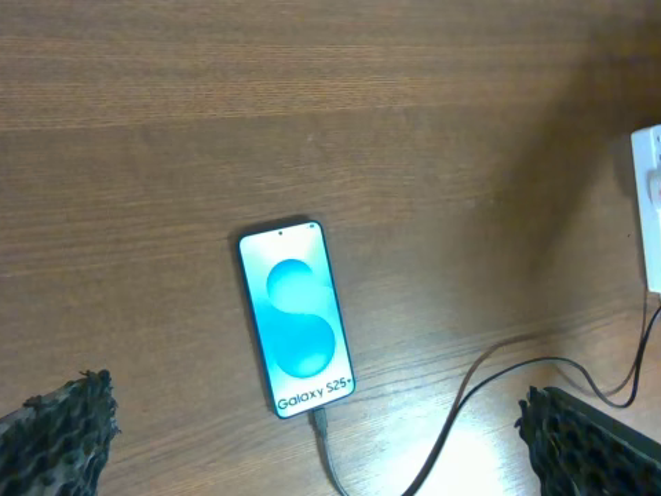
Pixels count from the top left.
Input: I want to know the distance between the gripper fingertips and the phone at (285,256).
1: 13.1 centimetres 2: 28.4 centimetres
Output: 2
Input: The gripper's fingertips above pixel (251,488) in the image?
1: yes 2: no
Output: 1
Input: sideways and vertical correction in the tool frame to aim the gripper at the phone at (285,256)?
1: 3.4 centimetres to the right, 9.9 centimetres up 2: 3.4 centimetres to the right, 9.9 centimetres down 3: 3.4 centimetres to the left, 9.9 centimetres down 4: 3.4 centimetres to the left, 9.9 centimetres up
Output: 3
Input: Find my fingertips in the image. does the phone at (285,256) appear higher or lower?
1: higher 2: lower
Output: 1
